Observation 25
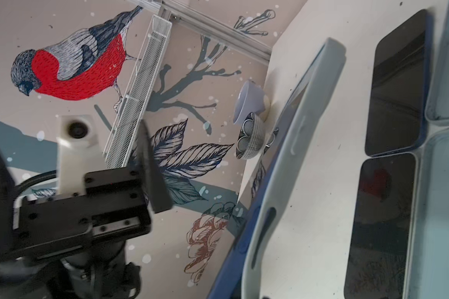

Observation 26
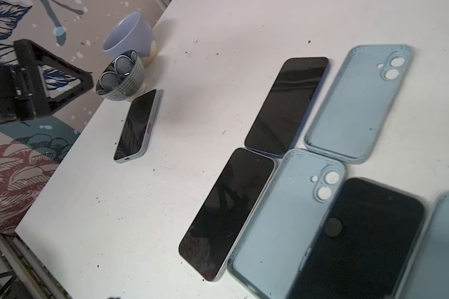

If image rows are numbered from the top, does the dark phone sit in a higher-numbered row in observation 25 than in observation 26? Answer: no
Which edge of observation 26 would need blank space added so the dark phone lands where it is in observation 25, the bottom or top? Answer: bottom
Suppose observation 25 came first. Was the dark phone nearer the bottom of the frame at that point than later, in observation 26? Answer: no
